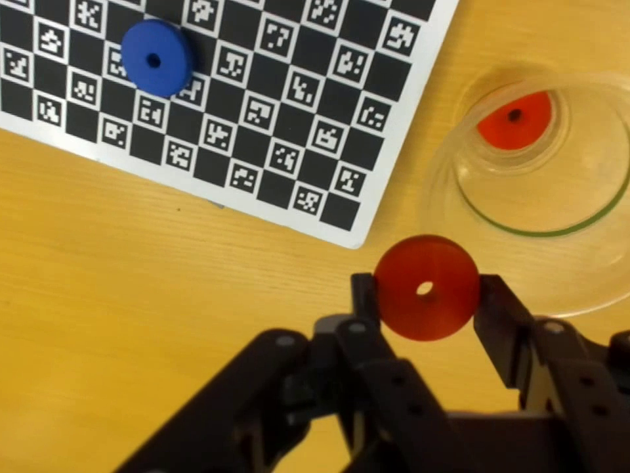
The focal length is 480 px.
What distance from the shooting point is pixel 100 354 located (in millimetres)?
426

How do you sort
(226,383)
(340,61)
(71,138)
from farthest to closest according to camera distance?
1. (71,138)
2. (340,61)
3. (226,383)

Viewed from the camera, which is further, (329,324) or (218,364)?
(218,364)

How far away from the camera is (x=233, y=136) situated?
0.28 meters

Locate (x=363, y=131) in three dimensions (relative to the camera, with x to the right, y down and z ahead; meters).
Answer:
(0.027, -0.057, 0.262)

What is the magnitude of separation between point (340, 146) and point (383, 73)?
0.04 metres

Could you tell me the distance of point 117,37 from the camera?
0.869ft

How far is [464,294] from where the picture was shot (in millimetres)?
159

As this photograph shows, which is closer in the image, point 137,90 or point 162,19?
point 162,19

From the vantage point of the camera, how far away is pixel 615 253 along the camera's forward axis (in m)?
0.28

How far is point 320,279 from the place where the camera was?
0.34m

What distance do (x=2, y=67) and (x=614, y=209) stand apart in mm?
360

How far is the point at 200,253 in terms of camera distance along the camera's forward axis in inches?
13.71

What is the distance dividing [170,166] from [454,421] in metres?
0.24

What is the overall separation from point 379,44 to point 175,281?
0.742ft

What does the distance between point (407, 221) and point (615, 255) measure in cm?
12.7

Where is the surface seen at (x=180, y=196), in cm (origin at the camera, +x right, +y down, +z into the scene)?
(-9.0, -2.7, 32.8)

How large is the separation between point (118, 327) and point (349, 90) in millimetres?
279

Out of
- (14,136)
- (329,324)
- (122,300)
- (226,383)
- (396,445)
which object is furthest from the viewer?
(122,300)

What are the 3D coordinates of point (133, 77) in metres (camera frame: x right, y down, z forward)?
(-0.096, -0.085, 0.263)

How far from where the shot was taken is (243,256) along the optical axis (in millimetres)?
342

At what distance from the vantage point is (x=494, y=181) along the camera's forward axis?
0.28 meters

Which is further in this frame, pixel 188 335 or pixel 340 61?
pixel 188 335
